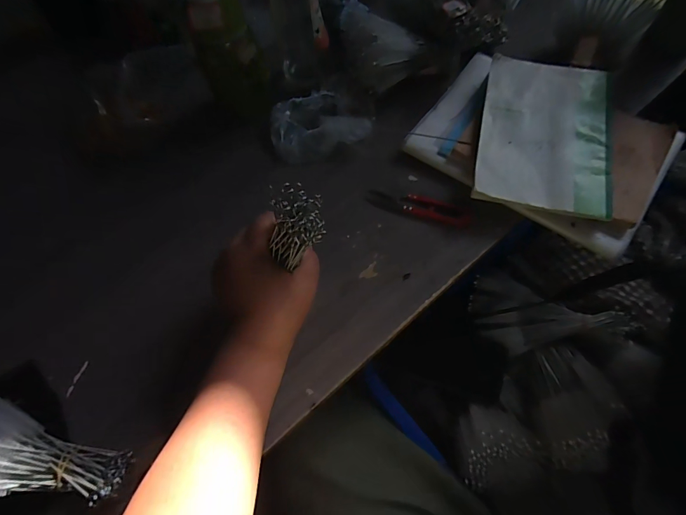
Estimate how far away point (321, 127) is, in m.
0.475
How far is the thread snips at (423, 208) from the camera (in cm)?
44.6
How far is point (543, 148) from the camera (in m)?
0.432
